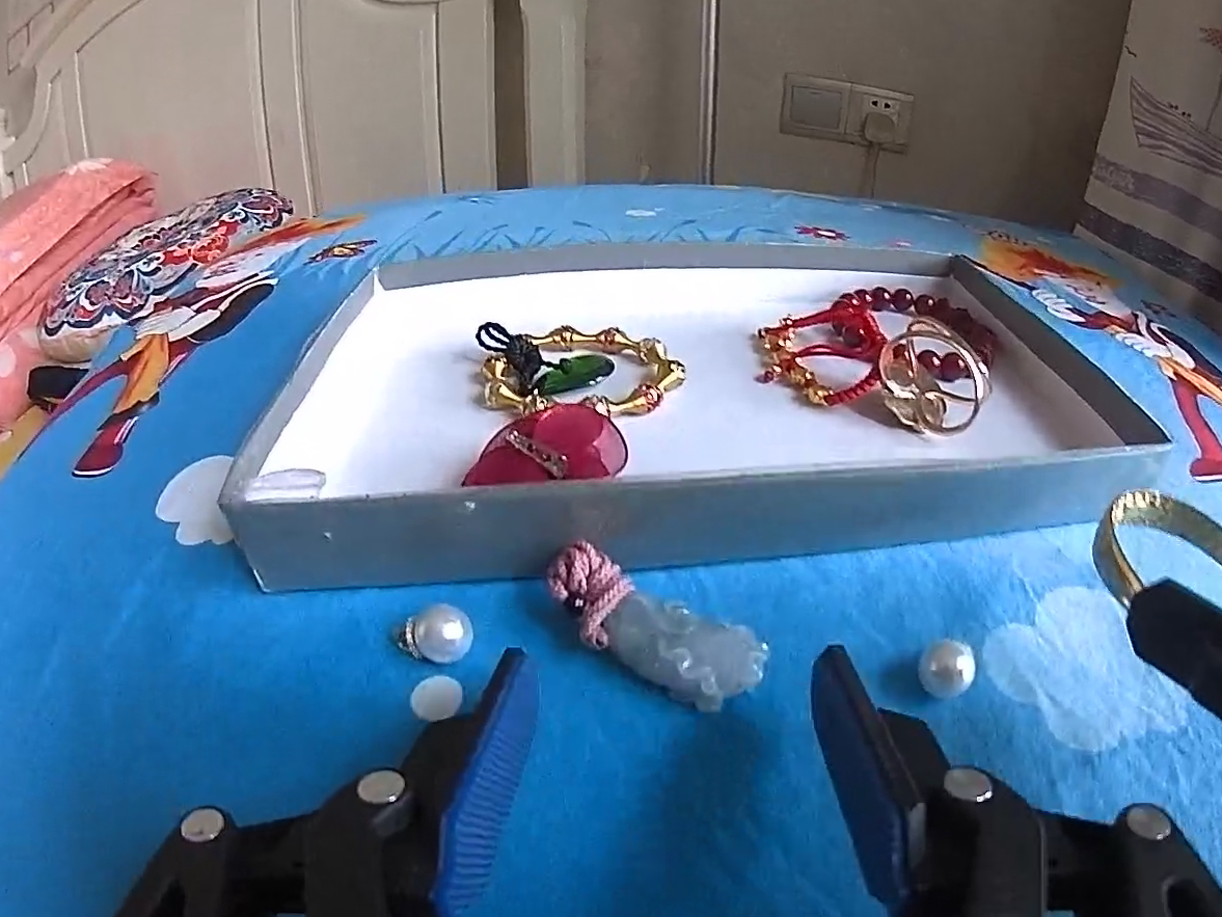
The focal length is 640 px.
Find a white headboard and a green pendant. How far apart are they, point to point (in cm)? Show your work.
White headboard: at (260, 39), depth: about 62.0 cm
Green pendant: at (576, 373), depth: about 22.5 cm
Offset across the image: about 89.0 cm
Depth offset = 62.0 - 22.5 = 39.5 cm
Total distance = sqrt(offset across the image^2 + depth offset^2) = sqrt(89.0^2 + 39.5^2) = 97.4 cm
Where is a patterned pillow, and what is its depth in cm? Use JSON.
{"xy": [248, 209], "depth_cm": 56.5}
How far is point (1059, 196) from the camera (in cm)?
72.4
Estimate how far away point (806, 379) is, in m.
0.229
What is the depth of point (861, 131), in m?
0.723
